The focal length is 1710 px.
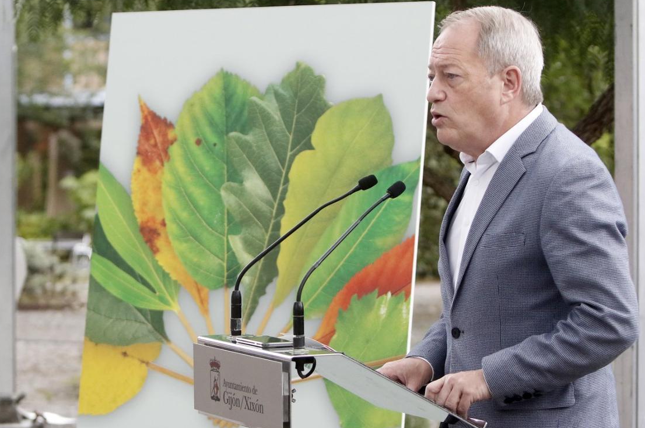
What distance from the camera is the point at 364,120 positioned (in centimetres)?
532

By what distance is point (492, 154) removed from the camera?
135 inches

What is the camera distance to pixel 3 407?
1043 cm

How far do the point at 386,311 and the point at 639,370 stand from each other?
109 cm

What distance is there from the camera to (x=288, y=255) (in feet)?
17.9

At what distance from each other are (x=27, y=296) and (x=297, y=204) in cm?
1701

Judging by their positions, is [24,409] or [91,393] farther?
[24,409]

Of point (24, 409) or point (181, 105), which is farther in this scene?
point (24, 409)

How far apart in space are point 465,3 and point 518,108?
3181 millimetres

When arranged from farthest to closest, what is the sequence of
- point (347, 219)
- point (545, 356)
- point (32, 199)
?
point (32, 199), point (347, 219), point (545, 356)

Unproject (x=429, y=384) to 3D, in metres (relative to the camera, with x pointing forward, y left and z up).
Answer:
(3.20, -0.20, -0.32)

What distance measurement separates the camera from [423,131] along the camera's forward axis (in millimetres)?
5186

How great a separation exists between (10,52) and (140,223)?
479 centimetres

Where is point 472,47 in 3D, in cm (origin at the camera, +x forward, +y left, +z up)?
(337, -30, 33)

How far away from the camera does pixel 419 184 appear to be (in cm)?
516

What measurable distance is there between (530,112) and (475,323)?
0.44 meters

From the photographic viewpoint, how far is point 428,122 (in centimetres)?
790

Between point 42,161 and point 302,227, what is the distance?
2717cm

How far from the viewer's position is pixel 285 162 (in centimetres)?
549

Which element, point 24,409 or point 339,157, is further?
point 24,409

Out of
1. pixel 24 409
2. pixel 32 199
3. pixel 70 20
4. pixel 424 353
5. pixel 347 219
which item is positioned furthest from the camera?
pixel 32 199

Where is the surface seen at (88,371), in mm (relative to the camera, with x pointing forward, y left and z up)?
(5776, 790, -531)

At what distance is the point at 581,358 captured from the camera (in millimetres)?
3024
